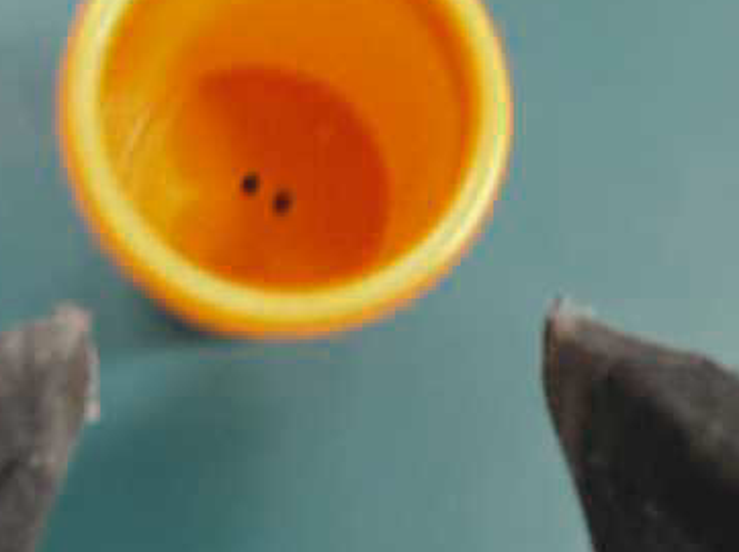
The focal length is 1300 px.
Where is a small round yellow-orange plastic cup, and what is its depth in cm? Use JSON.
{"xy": [285, 93], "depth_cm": 21.2}
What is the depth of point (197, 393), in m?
0.209
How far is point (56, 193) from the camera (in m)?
0.212
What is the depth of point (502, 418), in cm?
21.6
